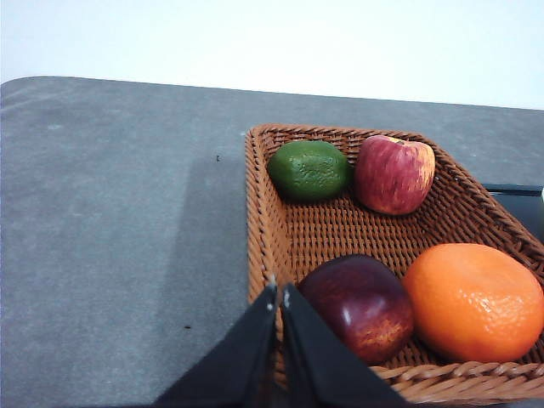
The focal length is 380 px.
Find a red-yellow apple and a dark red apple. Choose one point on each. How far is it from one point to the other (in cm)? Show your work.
Red-yellow apple: at (394, 173), depth ≈ 33.2 cm
Dark red apple: at (362, 306), depth ≈ 19.3 cm
Offset across the image ≈ 9.5 cm
Depth offset = 33.2 − 19.3 = 13.9 cm
Straight-line distance = √(offset across the image² + depth offset²) = √(9.5² + 13.9²) = 16.8 cm
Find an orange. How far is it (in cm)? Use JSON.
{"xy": [474, 301], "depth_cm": 20.7}
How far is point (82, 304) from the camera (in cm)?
25.6
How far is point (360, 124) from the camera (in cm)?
60.6
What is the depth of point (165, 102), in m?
0.599
